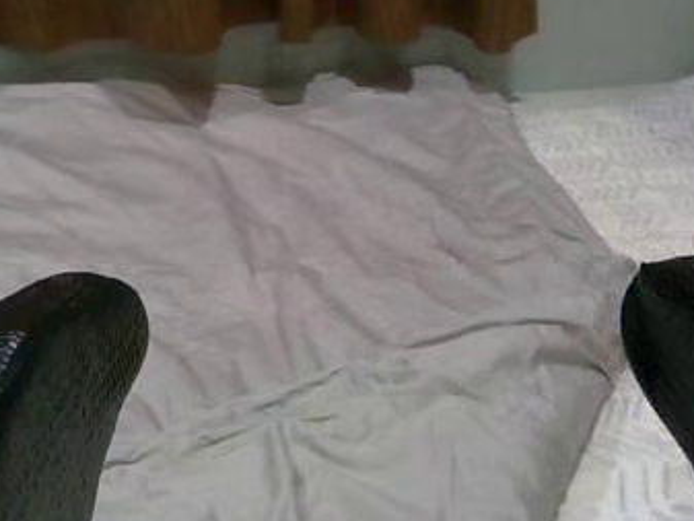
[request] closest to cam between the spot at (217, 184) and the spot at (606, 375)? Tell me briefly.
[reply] The spot at (606, 375), it seems.
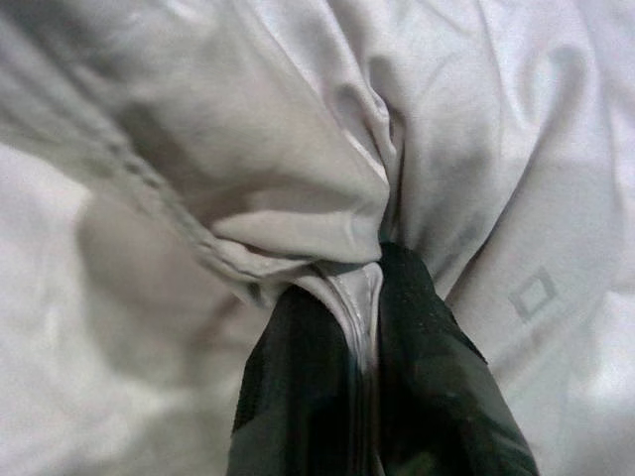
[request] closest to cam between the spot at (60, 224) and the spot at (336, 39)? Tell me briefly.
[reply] The spot at (336, 39), it seems.
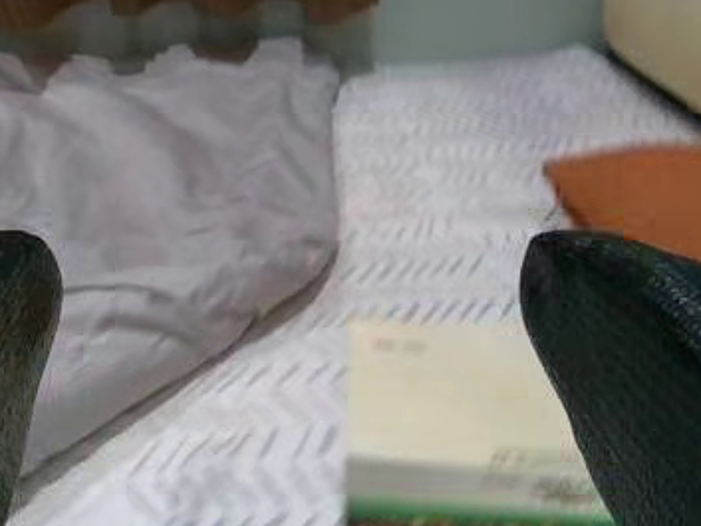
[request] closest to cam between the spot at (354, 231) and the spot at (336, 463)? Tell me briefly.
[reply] The spot at (336, 463), it seems.
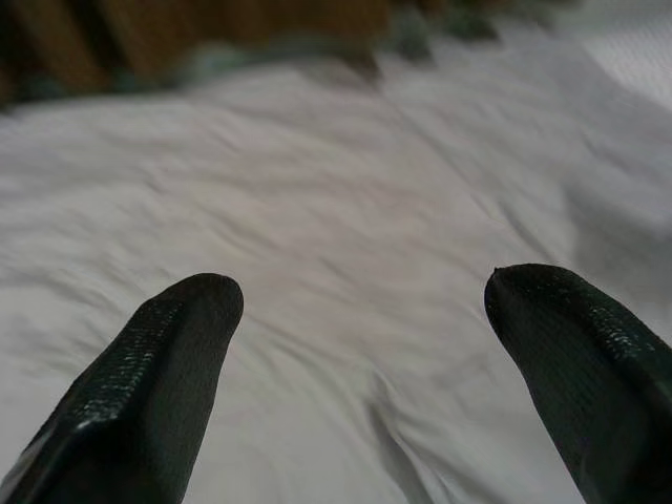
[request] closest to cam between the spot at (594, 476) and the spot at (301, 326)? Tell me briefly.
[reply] The spot at (594, 476), it seems.
